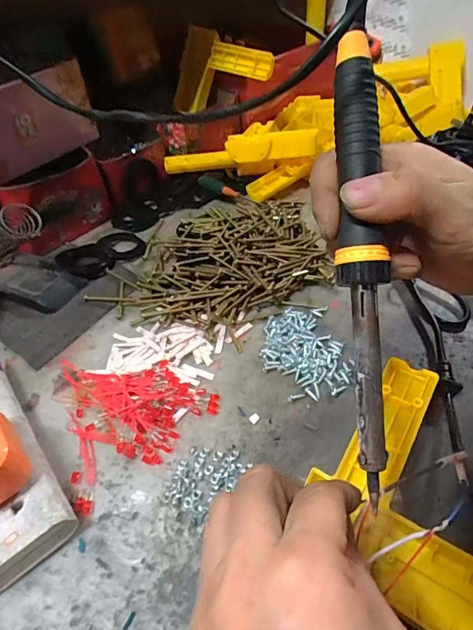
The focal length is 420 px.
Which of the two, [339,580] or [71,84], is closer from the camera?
[339,580]

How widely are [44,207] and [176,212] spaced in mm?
158

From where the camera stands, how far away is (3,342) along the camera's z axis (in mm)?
392

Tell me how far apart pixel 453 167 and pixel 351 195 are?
0.188 ft

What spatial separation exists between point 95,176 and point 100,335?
21.8 centimetres

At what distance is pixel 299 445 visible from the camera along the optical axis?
30.0cm

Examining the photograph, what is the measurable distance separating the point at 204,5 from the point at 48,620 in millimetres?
878

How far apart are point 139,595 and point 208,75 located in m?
0.61

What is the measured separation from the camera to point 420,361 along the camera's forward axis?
34.8 centimetres

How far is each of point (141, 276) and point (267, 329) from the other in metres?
0.15

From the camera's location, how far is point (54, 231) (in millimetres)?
490

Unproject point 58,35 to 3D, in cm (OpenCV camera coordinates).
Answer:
(-24.6, -38.6, 57.4)

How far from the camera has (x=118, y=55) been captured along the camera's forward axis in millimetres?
599

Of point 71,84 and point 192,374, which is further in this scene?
point 71,84

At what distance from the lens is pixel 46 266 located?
1.490ft

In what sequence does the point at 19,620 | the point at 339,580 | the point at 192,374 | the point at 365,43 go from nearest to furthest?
1. the point at 339,580
2. the point at 19,620
3. the point at 192,374
4. the point at 365,43

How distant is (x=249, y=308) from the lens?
399 mm

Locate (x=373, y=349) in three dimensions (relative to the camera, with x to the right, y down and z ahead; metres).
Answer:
(0.062, 0.016, 0.189)

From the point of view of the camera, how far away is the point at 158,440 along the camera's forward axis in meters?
0.30

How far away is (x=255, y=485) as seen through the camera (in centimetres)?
16.0

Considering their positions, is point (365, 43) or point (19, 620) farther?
point (365, 43)

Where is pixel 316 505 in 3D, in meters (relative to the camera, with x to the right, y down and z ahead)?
(0.029, 0.068, 0.148)

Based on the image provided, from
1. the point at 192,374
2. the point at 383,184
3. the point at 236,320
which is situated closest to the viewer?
the point at 383,184
